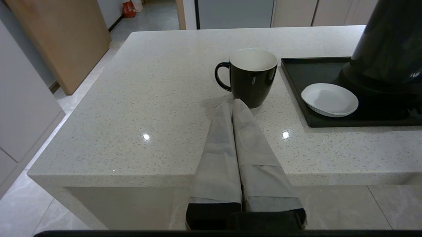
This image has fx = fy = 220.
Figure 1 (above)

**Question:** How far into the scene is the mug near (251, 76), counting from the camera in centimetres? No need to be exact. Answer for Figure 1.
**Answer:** 38 centimetres

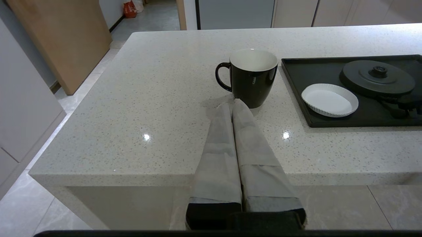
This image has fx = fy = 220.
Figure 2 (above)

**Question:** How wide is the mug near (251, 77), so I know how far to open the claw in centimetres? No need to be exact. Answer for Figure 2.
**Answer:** 10 centimetres

